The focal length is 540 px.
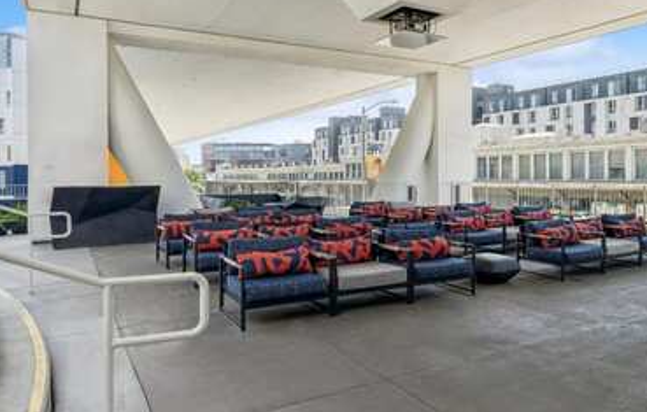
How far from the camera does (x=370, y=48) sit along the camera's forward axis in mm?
12780

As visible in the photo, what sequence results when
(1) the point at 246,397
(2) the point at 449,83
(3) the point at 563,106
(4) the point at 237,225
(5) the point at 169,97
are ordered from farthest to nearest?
(3) the point at 563,106 → (5) the point at 169,97 → (2) the point at 449,83 → (4) the point at 237,225 → (1) the point at 246,397

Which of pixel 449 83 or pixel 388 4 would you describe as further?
pixel 449 83

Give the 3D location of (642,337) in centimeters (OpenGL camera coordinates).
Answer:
(261, -108, -417)

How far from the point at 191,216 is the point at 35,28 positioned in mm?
4851

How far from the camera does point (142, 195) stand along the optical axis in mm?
11042

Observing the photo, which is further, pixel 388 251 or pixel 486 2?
pixel 486 2

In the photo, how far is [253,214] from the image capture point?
9.28 m

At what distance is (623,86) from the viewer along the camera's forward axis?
4409 centimetres

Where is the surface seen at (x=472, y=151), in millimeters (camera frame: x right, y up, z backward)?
(4428, 1610, -15347)

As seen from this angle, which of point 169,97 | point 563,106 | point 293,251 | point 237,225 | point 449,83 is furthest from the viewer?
point 563,106

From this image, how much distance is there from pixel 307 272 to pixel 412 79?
1195 centimetres

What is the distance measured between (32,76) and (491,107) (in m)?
53.1

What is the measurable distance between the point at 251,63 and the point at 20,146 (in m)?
26.4

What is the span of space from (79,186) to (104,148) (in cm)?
90

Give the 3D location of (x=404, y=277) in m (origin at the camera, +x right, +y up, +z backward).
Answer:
(0.86, -0.73, -5.62)

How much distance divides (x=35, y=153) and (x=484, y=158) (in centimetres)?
2280

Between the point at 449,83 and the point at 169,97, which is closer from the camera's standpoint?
the point at 449,83

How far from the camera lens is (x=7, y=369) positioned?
3786 millimetres

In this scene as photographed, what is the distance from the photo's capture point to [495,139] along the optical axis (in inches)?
1189

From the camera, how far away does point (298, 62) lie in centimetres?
1356

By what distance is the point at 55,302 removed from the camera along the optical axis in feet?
19.6

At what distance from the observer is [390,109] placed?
74171mm
